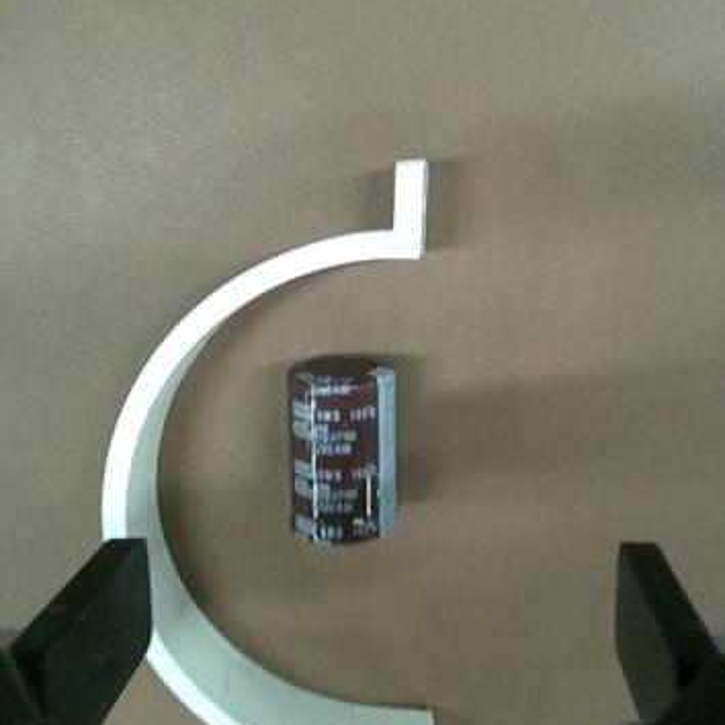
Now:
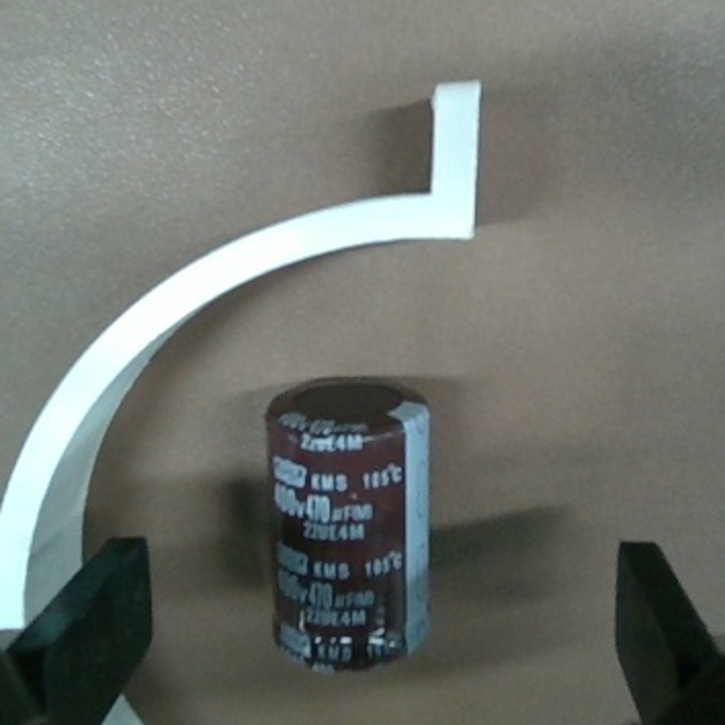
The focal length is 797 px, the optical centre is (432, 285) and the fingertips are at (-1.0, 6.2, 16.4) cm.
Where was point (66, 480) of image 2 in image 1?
[152, 426]
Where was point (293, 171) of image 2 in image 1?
[306, 213]
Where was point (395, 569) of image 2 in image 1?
[372, 476]
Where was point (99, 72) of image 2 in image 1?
[176, 148]
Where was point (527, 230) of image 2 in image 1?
[462, 253]
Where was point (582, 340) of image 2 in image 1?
[503, 327]
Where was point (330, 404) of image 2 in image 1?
[329, 367]
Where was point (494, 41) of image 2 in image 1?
[440, 128]
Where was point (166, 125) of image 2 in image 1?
[221, 183]
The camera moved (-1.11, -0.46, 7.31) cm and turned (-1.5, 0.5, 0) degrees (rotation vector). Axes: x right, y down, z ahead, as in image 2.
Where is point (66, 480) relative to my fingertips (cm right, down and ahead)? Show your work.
Match in image 1: (152, 426)
Lens distortion: small
With the camera's turn undone = (152, 426) rotated by (1.5, -0.5, 0) degrees = (145, 405)
Shift in x = 145 - 66 = 79 px
Pixels from centre = 145 - 432 = -287 px
Depth = (focal length × move right - pixels from centre × move ahead) / shift = (797 × (-1.11) - (-287) × 7.31) / 79 = (-884.67 - (-2097.97)) / 79 = 1213.3 / 79 = 15.4 cm
Right of the camera = (x - centre x) × depth / focal length = (66 - 432) × 15.4 / 797 = -7.1 cm
Down from the camera = (y - centre y) × depth / focal length = (480 - 285) × 15.4 / 797 = 3.8 cm
From the fingertips = (right, down, depth) - fingertips = (-7.1, 3.8, 15.4) - (-1.0, 6.2, 16.4) = (-6.1, -2.4, -1.0) cm
Would the fingertips close on that exact spot? no
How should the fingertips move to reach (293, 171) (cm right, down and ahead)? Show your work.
Match in image 1: (306, 213)
Lens distortion: small
With the camera's turn undone = (306, 213) rotated by (1.5, -0.5, 0) degrees = (299, 192)
Shift in y = 192 - 171 = 21 px
Pixels from centre = 192 - 285 = -93 px
Depth = (focal length × move down - pixels from centre × move ahead) / shift = (797 × (-0.46) - (-93) × 7.31) / 21 = (-366.62 - (-679.83)) / 21 = 313.21 / 21 = 14.9 cm
Right of the camera = (x - centre x) × depth / focal length = (293 - 432) × 14.9 / 797 = -2.6 cm
Down from the camera = (y - centre y) × depth / focal length = (171 - 285) × 14.9 / 797 = -2.1 cm
From the fingertips = (right, down, depth) - fingertips = (-2.6, -2.1, 14.9) - (-1.0, 6.2, 16.4) = (-1.6, -8.3, -1.5) cm
Would the fingertips close on that exact spot? no
